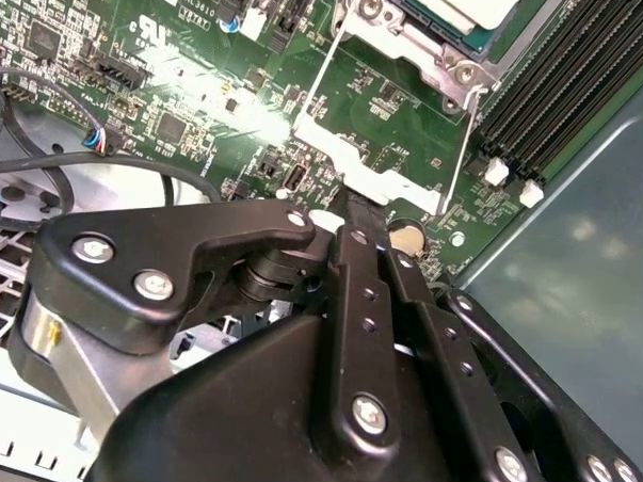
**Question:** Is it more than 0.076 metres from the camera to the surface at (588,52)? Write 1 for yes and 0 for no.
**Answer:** 1

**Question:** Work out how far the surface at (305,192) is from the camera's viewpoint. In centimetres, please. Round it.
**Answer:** Its depth is about 20 centimetres.

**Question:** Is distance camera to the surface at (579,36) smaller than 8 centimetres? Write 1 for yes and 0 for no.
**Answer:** 0

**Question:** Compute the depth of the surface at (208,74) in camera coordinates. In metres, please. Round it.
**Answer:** About 0.18 metres.

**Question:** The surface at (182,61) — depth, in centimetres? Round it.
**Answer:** It's 17 centimetres away.

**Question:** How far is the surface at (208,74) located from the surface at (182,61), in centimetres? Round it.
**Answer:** About 1 centimetre, straight-line.

